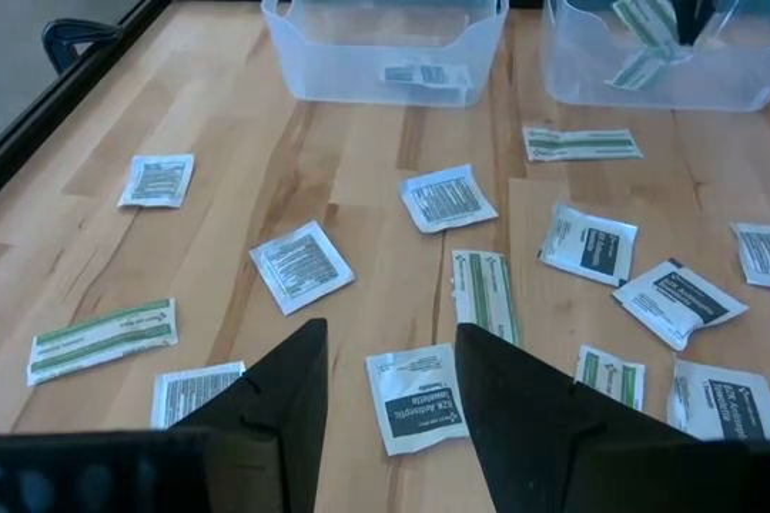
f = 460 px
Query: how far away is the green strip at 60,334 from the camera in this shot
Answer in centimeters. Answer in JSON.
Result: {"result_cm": 28.8}
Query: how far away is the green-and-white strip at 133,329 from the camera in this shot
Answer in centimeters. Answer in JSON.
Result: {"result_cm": 28.6}
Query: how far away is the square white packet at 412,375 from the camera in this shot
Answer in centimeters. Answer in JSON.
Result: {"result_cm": 25.7}
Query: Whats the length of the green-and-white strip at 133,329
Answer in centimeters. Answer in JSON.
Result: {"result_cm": 8.8}
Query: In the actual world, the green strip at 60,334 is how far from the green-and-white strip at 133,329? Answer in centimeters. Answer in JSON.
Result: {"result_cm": 4.7}
